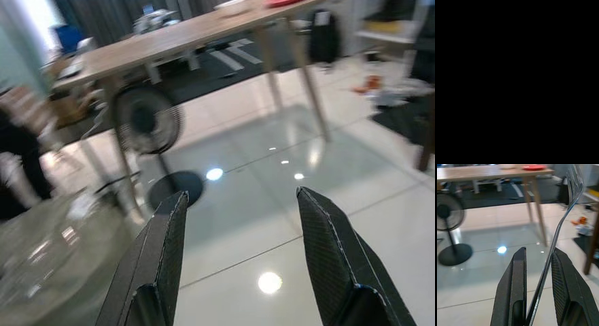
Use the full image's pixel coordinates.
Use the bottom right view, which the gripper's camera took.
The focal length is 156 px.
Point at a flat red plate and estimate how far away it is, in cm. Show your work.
Pixel: (534, 167)
Endpoints: (522, 167), (546, 167)
Apparent size = 546 - 522 = 24 px
Physical size ~ 17.5 cm
Depth = focal length * physical size / apparent size = 156 * 17.5 / 24 = 113.8 cm
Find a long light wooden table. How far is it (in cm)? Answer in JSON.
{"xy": [466, 174], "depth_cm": 108.4}
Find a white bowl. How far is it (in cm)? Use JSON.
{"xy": [508, 164], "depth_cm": 121.3}
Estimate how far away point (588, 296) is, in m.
0.07
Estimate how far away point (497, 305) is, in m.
0.07
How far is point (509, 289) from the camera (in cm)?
7.2
